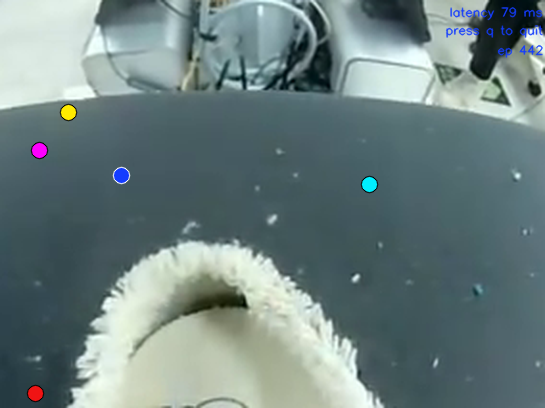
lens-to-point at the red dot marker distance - 114 mm
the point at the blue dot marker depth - 157 mm
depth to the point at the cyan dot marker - 162 mm
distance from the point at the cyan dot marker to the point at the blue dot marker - 100 mm
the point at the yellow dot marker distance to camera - 172 mm
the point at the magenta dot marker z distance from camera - 162 mm
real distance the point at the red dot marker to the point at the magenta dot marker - 108 mm
